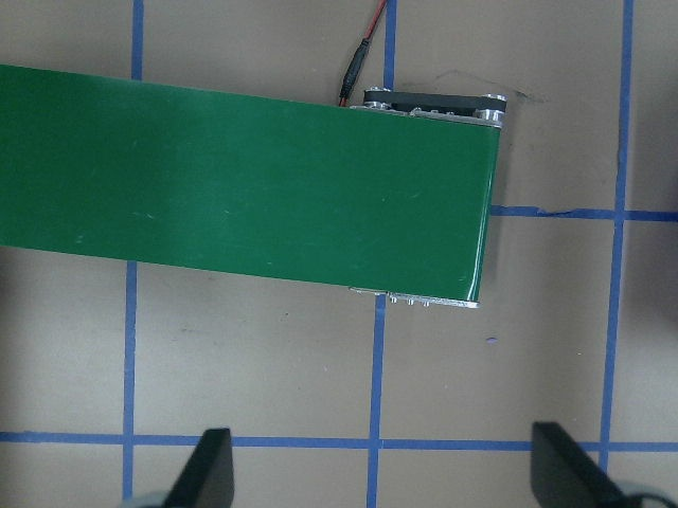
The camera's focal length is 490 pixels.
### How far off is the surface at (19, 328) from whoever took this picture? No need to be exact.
Looks like 19 in.

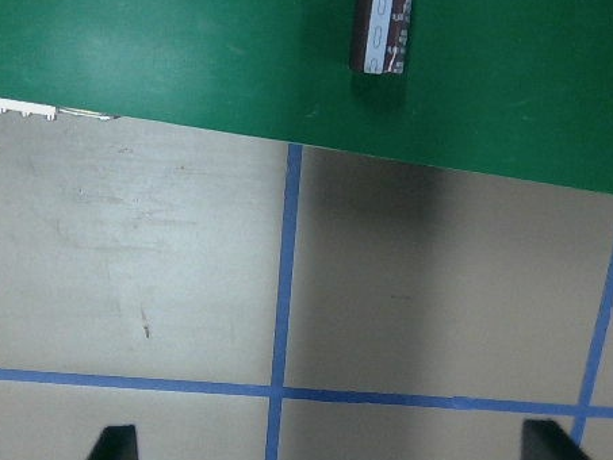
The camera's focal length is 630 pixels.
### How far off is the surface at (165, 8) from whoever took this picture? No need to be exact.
Looks like 14 in.

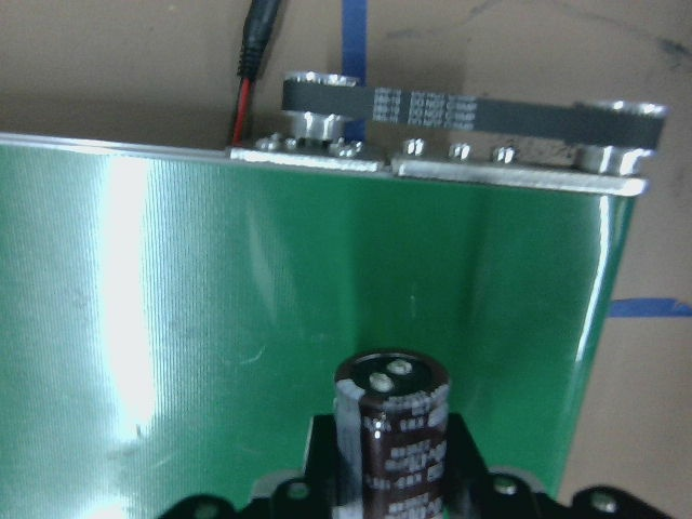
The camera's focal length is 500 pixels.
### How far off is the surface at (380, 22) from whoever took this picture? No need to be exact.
Looks like 8 in.

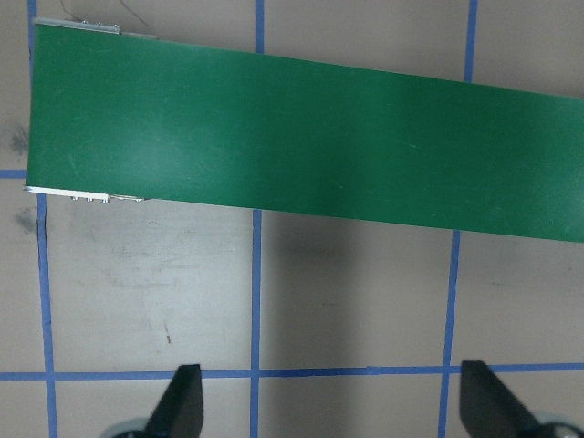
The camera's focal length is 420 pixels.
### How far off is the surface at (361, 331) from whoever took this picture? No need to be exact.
Looks like 20 in.

